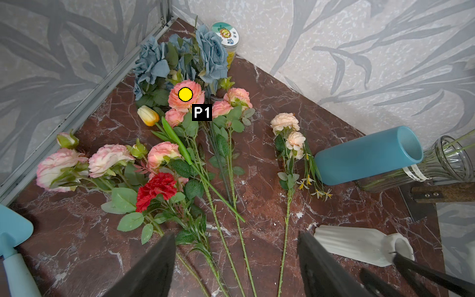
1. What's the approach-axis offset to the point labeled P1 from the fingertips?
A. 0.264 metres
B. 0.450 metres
A
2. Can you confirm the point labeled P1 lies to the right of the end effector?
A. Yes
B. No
B
